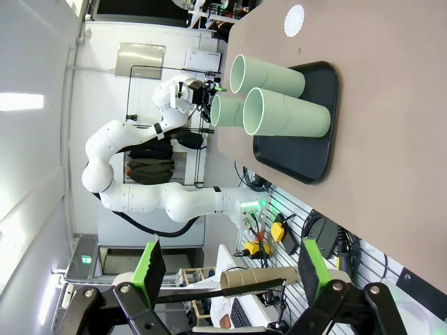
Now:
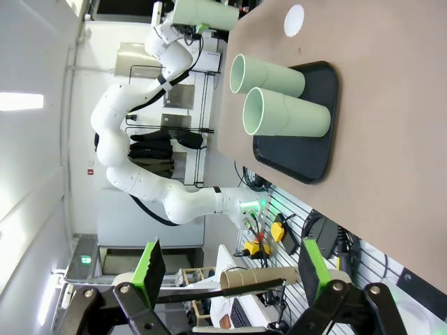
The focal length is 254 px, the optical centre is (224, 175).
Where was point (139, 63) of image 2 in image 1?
[139, 64]
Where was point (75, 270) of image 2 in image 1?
[76, 270]
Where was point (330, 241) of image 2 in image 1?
[329, 241]
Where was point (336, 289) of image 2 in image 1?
on the gripper
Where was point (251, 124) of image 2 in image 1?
[251, 124]
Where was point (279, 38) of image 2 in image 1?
[279, 39]
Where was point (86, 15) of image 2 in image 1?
[87, 15]
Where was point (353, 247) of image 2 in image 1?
[352, 247]
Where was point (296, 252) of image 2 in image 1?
[296, 253]
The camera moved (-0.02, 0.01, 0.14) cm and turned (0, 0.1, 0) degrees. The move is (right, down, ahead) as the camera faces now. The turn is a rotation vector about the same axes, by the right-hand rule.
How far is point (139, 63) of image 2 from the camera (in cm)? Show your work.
Match in image 1: (139, 64)
Lens distortion: too large to triangulate
Depth ≈ 390.9 cm
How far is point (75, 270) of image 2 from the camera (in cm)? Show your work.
Match in image 1: (76, 270)
Lens distortion: too large to triangulate
Depth ≈ 375.4 cm
